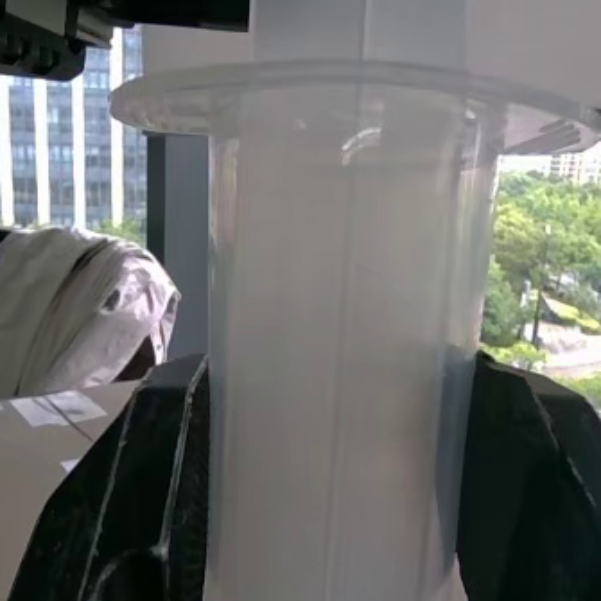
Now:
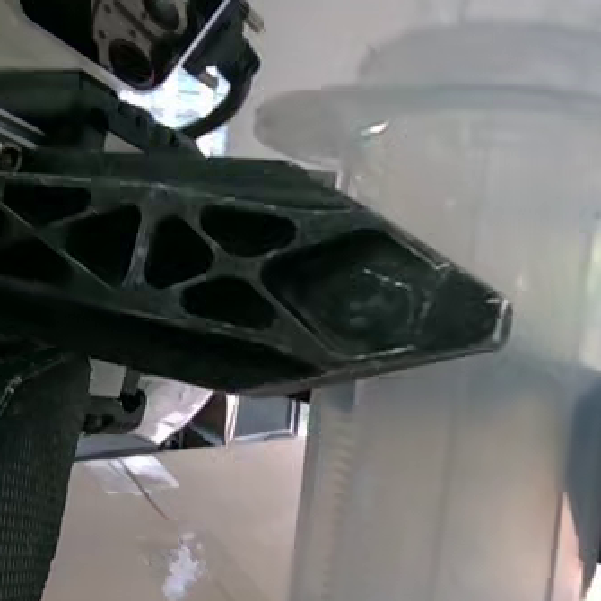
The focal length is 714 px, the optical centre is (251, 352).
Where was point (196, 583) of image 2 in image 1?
hidden
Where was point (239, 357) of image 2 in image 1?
moved
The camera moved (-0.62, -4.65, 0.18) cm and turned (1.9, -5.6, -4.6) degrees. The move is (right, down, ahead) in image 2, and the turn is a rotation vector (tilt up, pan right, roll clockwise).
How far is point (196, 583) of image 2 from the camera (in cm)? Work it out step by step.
In image 1: hidden, so can't triangulate
Estimated depth: about 44.8 cm
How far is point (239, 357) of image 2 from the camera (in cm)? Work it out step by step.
In image 1: it moved, so can't triangulate
Estimated depth: about 8.4 cm
